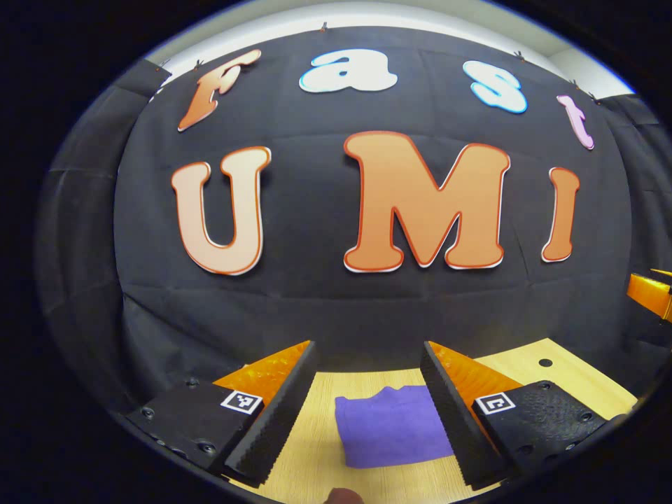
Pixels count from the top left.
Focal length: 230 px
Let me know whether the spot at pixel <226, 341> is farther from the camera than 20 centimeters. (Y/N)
Y
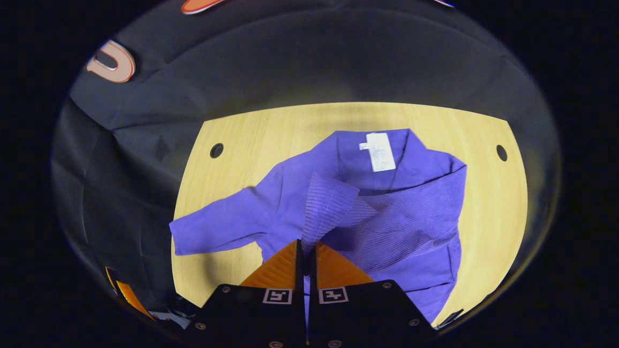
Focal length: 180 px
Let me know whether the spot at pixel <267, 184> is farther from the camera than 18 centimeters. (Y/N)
Y
